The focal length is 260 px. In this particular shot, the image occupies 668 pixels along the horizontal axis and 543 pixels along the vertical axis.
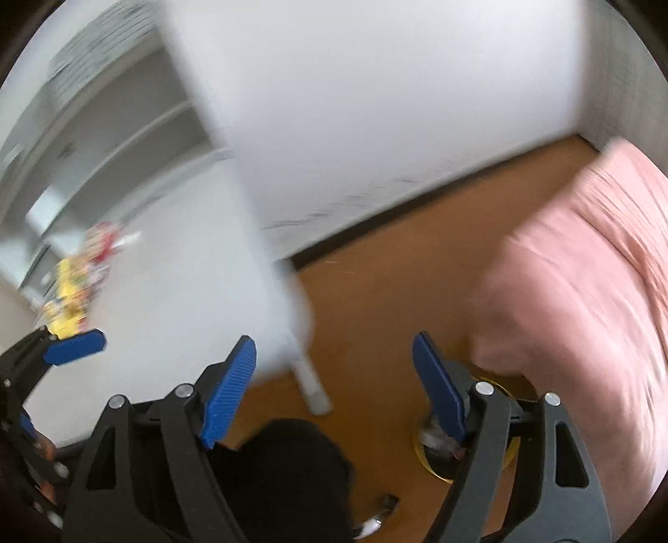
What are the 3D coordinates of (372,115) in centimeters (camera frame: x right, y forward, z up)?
(11.4, 68.7, 49.5)

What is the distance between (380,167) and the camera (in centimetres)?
85.5

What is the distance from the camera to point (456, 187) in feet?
3.585

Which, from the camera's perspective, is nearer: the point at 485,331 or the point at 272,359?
the point at 272,359

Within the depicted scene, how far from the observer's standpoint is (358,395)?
2.284ft

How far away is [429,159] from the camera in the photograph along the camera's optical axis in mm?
914

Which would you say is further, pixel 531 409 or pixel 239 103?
pixel 239 103

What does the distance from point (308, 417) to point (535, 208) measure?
4.364 ft

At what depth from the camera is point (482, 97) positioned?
29.85 inches

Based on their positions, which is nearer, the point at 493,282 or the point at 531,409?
the point at 531,409

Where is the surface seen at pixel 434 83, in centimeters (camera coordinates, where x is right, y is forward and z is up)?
(34.5, 66.0, 66.0)

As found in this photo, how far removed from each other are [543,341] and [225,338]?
1.523 ft

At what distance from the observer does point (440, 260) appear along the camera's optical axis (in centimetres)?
90.0

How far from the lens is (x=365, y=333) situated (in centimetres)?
80.6

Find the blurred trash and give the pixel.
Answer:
(79, 276)

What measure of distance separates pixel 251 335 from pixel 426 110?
0.927 metres

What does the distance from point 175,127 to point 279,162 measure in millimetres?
323

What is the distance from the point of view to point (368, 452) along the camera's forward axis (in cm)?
59.3
